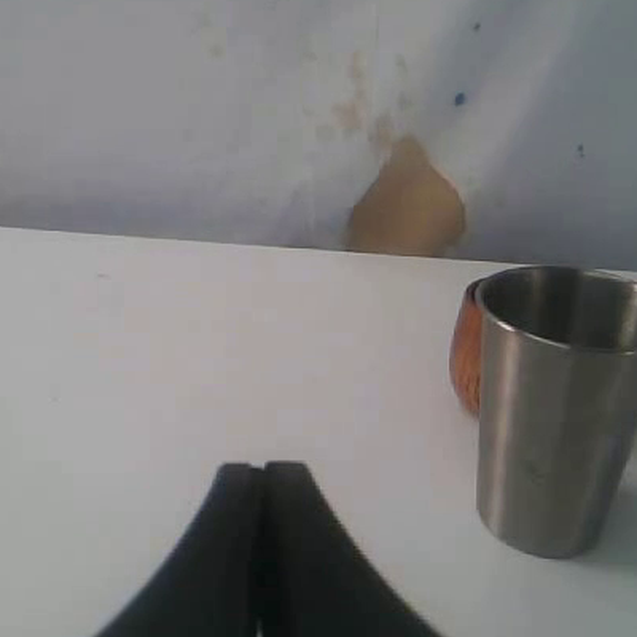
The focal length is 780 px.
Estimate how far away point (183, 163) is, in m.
0.725
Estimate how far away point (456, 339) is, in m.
0.458
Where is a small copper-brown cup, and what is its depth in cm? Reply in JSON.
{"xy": [467, 357], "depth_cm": 44.3}
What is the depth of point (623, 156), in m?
0.665
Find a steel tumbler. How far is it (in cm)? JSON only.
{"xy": [570, 413], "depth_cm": 32.5}
